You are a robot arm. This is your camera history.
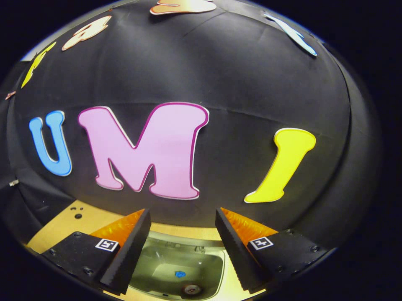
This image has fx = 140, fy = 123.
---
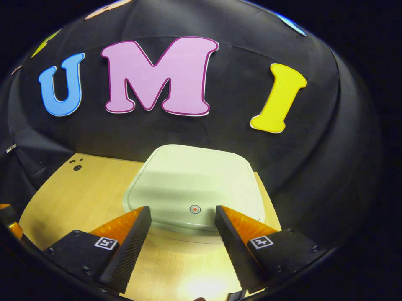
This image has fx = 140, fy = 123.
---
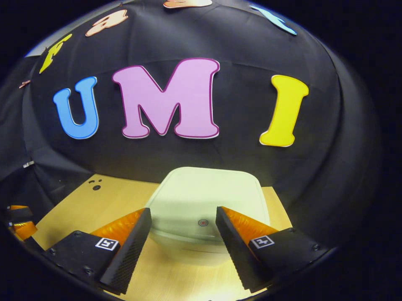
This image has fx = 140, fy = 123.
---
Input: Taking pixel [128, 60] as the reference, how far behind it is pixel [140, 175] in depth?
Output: ~31.8 centimetres
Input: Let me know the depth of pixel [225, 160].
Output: ~49.8 centimetres
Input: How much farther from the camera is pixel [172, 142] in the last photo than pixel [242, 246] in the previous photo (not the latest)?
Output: 39.4 centimetres
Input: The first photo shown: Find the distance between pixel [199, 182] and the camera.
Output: ~34.5 centimetres
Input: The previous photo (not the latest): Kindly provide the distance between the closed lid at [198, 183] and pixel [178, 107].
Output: ~28.3 centimetres
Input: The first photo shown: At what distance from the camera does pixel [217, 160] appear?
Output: ~31.8 centimetres
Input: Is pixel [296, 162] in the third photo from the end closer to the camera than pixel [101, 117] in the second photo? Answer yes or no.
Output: yes
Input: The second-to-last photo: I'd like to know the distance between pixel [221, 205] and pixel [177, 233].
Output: ~6.9 centimetres
